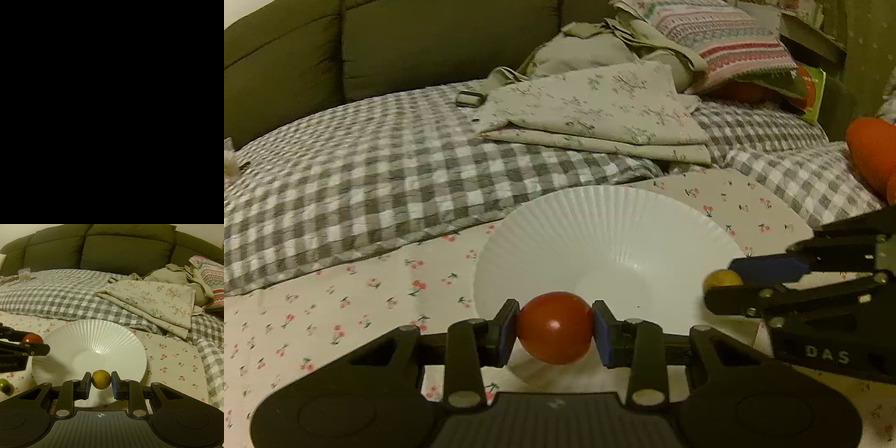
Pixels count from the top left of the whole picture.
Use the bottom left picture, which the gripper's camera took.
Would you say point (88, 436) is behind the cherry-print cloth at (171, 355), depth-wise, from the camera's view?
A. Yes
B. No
B
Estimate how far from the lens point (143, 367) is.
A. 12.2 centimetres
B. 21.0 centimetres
B
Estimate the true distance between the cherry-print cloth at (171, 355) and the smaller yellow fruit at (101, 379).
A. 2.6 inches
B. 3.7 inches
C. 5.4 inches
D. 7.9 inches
D
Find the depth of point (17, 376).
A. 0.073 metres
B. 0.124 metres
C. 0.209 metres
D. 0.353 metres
C
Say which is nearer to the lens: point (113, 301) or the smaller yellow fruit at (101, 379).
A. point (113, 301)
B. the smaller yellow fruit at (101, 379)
B
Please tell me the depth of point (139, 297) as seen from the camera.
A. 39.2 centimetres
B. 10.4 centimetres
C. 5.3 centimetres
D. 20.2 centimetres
A
